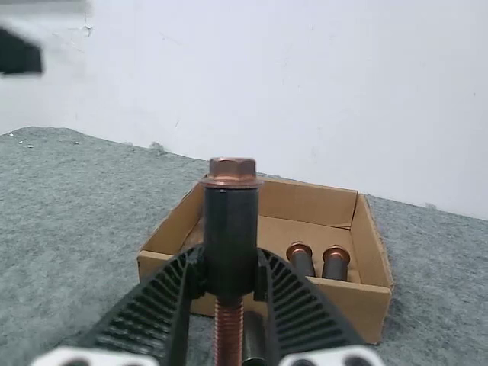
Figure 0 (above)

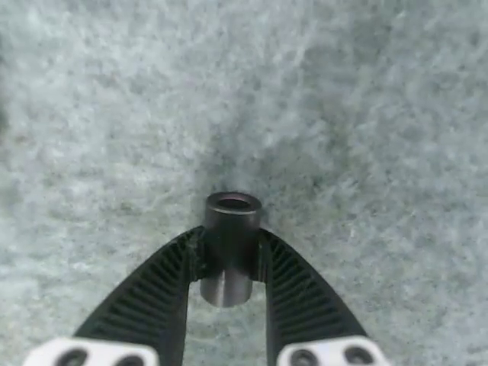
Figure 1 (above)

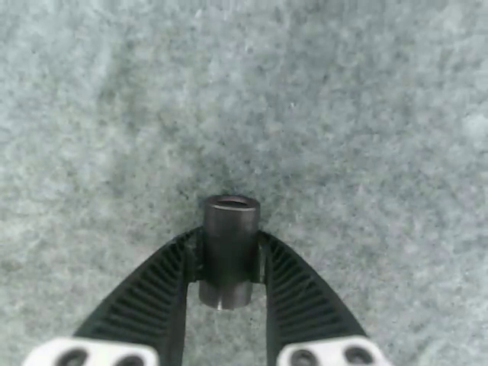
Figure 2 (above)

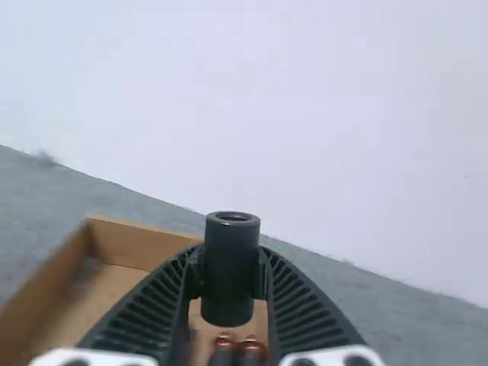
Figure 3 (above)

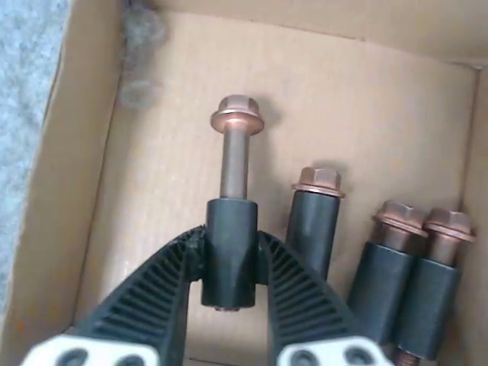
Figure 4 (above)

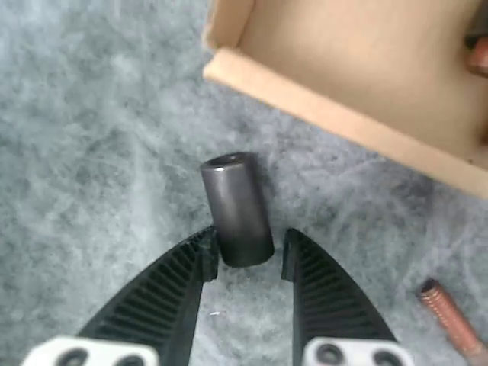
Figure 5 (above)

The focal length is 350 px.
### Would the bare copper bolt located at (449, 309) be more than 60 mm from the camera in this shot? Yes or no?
Yes

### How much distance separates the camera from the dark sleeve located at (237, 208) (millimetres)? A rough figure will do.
About 114 mm

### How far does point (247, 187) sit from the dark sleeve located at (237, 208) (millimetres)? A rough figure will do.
About 8 mm

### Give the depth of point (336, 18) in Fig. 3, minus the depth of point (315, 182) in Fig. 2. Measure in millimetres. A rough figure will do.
215 mm

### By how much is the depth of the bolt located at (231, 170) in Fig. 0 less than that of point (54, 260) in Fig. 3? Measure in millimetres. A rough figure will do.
160 mm

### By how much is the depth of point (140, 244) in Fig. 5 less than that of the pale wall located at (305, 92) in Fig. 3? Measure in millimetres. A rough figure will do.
228 mm

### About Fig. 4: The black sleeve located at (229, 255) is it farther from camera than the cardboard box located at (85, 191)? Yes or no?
No

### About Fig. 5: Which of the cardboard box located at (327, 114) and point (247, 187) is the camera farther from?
Point (247, 187)

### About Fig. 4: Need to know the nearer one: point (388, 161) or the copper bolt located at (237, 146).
The copper bolt located at (237, 146)

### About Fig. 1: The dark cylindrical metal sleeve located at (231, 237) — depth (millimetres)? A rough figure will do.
About 108 mm

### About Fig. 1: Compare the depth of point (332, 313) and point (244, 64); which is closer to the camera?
Point (332, 313)

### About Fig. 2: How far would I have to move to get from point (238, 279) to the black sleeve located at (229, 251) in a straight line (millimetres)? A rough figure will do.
About 10 mm

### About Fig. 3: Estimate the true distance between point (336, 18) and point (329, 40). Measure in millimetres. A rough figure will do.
About 21 mm

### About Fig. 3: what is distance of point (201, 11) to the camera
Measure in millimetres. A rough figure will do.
About 358 mm

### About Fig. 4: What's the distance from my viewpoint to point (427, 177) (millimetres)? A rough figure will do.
About 167 mm

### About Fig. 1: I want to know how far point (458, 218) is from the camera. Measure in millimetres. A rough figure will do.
About 125 mm

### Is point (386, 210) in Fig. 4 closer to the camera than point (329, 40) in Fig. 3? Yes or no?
Yes

